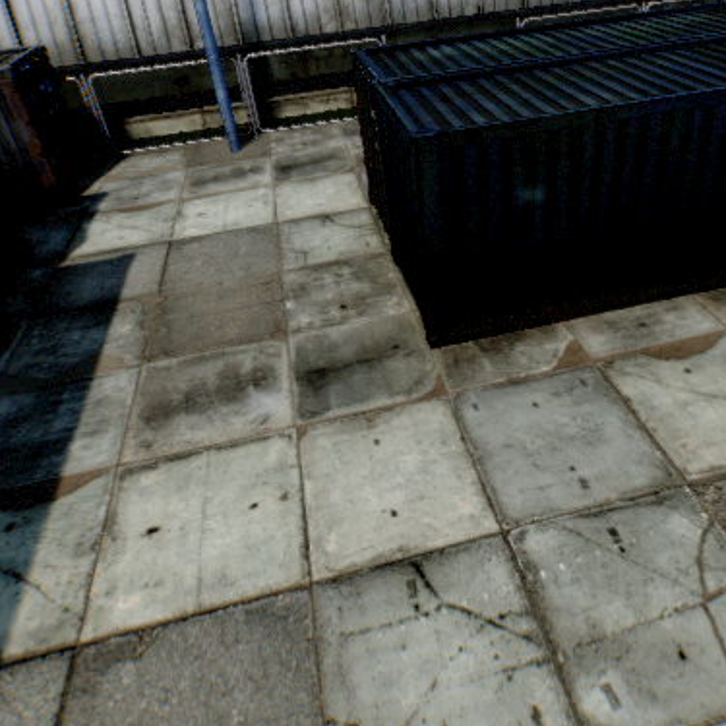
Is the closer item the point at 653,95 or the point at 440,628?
the point at 440,628

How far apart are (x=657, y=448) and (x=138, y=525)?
558 cm

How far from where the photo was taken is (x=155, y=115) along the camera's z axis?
17.7 meters

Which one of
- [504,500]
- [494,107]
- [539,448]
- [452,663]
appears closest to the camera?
[452,663]

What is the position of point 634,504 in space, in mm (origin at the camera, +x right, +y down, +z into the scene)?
(2731, 1375, 6206)

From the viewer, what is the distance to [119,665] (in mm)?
5848

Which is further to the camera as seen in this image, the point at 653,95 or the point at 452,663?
the point at 653,95

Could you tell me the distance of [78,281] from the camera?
11355 mm

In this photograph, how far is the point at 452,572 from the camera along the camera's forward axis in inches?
236

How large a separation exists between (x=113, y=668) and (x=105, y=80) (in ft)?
54.3

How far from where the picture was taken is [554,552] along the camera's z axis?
5.96 metres

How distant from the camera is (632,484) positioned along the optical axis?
6.38 meters

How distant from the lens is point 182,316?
1001cm

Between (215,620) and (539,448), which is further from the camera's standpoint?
(539,448)

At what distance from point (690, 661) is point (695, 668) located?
2.5 inches

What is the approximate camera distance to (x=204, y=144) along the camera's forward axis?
54.8 ft

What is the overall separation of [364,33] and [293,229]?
920 centimetres

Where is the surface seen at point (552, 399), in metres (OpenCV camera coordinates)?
(2.33, 0.41, 7.47)

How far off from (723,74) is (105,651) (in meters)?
9.66

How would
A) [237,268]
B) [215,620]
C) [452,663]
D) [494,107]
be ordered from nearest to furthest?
[452,663]
[215,620]
[494,107]
[237,268]

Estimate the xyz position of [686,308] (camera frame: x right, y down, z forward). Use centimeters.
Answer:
(464, -80, 845)

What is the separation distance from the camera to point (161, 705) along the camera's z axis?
5.53m

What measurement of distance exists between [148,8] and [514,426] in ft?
53.0
